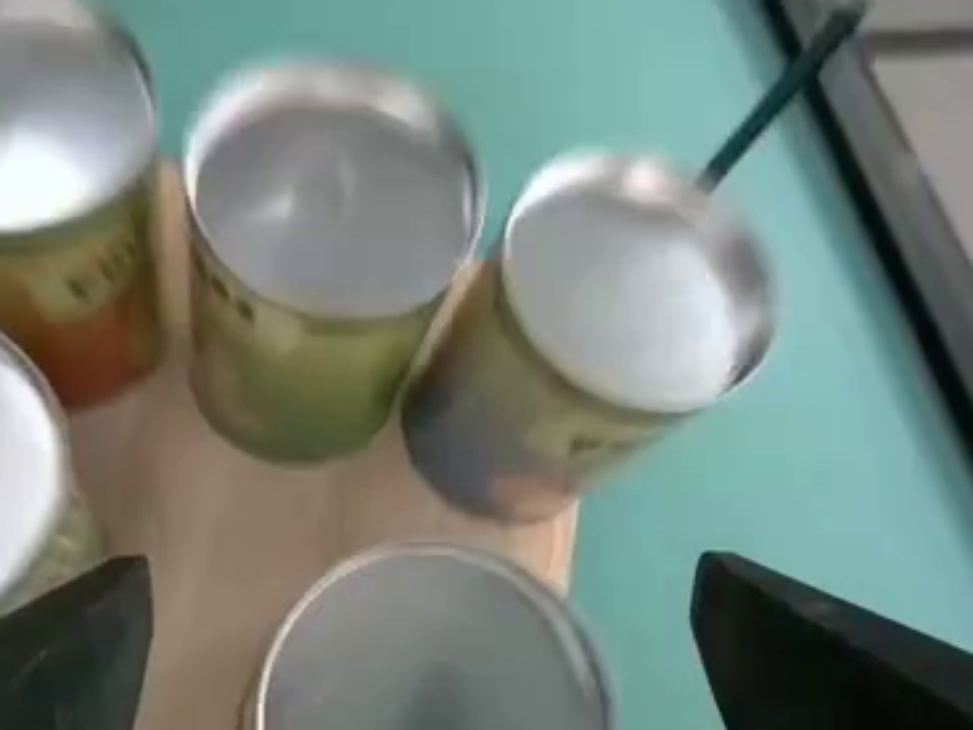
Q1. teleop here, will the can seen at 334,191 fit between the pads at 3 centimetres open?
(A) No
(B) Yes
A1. A

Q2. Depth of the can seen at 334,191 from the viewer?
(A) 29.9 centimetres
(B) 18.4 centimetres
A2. B

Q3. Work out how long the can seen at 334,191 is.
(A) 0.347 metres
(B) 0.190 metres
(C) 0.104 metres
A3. C

